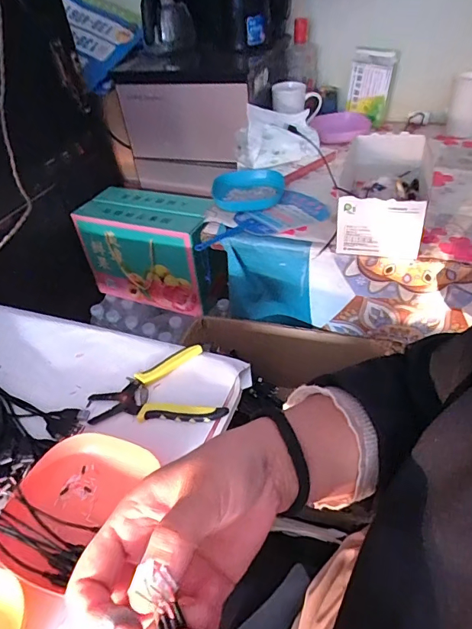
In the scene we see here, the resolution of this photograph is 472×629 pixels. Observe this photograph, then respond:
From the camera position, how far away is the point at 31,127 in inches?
35.22

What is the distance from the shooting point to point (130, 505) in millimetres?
229

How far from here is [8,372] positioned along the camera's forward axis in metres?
0.573

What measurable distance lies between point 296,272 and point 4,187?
60.7 cm

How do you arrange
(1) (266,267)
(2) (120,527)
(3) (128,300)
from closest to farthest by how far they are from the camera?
(2) (120,527) < (1) (266,267) < (3) (128,300)

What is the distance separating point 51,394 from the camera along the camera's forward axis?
53.7cm

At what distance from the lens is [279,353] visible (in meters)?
0.863

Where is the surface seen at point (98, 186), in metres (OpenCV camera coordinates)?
(-0.340, -0.317, 1.060)

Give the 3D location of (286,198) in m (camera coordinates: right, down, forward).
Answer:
(0.096, -0.218, 0.806)

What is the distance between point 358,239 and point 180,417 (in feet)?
1.230

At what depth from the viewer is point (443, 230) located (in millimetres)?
683

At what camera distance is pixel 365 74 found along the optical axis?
986 millimetres

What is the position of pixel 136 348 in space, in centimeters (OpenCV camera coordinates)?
(-13.6, 4.7, 58.5)

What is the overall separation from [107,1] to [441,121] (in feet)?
2.743

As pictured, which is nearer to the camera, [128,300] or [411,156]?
[411,156]

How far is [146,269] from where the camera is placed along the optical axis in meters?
1.019

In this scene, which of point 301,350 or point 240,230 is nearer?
point 240,230

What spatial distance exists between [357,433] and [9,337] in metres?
0.527

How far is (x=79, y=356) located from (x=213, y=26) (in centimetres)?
90.1

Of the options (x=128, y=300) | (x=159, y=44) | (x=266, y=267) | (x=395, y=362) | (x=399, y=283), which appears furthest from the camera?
(x=128, y=300)

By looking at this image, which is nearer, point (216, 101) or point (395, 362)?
point (395, 362)

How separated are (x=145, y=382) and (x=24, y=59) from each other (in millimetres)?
710

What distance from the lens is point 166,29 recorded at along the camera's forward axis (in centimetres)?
91.4
